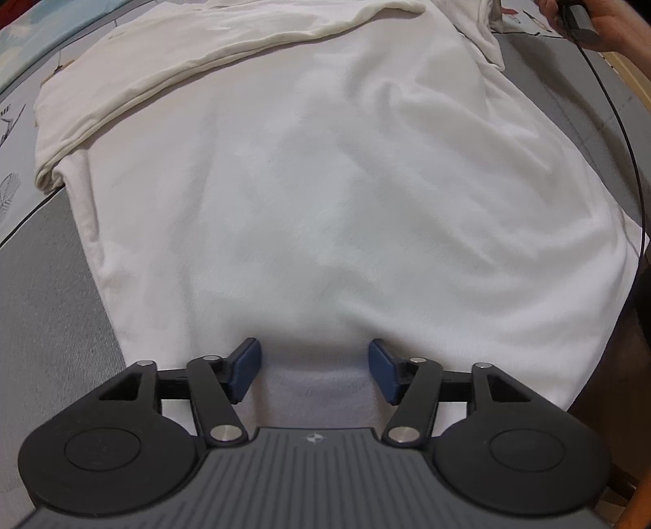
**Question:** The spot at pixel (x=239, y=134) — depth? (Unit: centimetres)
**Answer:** 17.8 centimetres

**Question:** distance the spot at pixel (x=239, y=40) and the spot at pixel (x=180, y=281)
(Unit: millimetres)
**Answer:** 196 millimetres

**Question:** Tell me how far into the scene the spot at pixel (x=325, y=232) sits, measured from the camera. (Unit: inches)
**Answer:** 6.1 inches

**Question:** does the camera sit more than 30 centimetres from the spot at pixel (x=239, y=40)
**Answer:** no

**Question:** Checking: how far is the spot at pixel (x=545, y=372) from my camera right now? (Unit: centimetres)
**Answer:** 14.7 centimetres

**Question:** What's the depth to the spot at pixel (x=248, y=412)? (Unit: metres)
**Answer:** 0.143 metres

